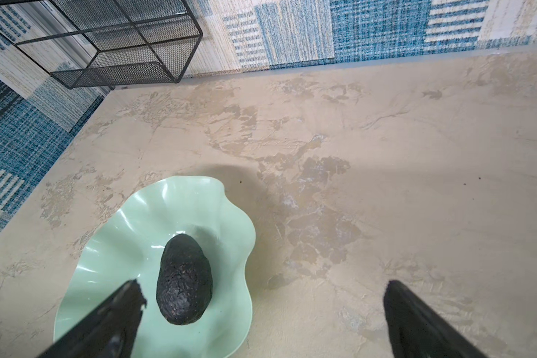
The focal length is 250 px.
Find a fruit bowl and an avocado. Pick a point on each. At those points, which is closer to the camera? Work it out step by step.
Fruit bowl: pixel (182, 204), depth ~ 32.7 cm
Avocado: pixel (184, 281), depth ~ 25.0 cm
Depths: 25.0 < 32.7
Closer: avocado
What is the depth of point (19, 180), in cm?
56.9
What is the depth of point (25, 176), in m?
0.579
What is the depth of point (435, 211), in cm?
26.2
